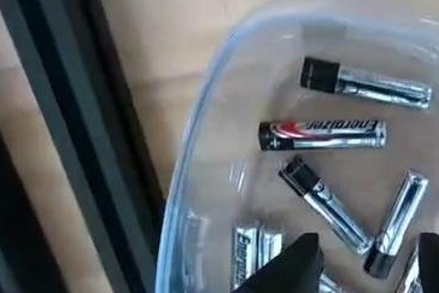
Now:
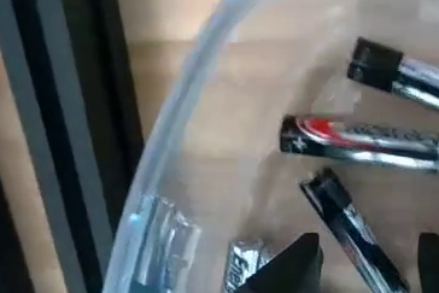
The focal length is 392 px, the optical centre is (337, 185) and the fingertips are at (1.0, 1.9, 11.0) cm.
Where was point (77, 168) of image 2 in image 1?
[108, 186]
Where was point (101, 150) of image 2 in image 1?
[124, 169]
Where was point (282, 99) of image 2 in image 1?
[257, 110]
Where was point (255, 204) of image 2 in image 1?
[247, 193]
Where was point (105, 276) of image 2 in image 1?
[154, 282]
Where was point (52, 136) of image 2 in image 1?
[83, 161]
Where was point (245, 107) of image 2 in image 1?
[231, 120]
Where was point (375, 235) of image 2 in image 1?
[341, 202]
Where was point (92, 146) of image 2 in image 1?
[115, 168]
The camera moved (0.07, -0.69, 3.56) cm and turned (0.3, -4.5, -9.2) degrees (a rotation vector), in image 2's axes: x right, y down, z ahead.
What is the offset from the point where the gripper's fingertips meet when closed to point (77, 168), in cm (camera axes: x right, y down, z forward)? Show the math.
Match in image 1: (108, 186)
Lens distortion: small
Corrected for the turn = (108, 186) rotated by (-0.3, 4.5, 9.2) degrees = (150, 155)
Parallax in x = 150 - 77 = 73 px
Pixels from centre = 150 - 337 = -187 px
Depth = (focal length · move right - pixels from centre · move ahead) / parallax = (392 · 0.07 - (-187) · 3.56) / 73 = (27.44 - (-665.72)) / 73 = 693.16 / 73 = 9.5 cm
Right of the camera = (x - centre x) · depth / focal length = (77 - 337) · 9.5 / 392 = -6.3 cm
Down from the camera = (y - centre y) · depth / focal length = (168 - 185) · 9.5 / 392 = -0.4 cm
From the fingertips = (right, down, depth) - fingertips = (-6.3, -0.4, 9.5) - (1.0, 1.9, 11.0) = (-7.3, -2.3, -1.5) cm
Between the fingers? no
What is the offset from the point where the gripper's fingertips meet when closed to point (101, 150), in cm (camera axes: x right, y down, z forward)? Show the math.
Match in image 1: (124, 169)
Lens distortion: small
Corrected for the turn = (124, 169) rotated by (-0.3, 4.5, 9.2) degrees = (167, 141)
Parallax in x = 167 - 101 = 66 px
Pixels from centre = 167 - 337 = -170 px
Depth = (focal length · move right - pixels from centre · move ahead) / parallax = (392 · 0.07 - (-170) · 3.56) / 66 = (27.44 - (-605.2)) / 66 = 632.64 / 66 = 9.6 cm
Right of the camera = (x - centre x) · depth / focal length = (101 - 337) · 9.6 / 392 = -5.8 cm
Down from the camera = (y - centre y) · depth / focal length = (150 - 185) · 9.6 / 392 = -0.9 cm
From the fingertips = (right, down, depth) - fingertips = (-5.8, -0.9, 9.6) - (1.0, 1.9, 11.0) = (-6.8, -2.8, -1.4) cm
Between the fingers? no
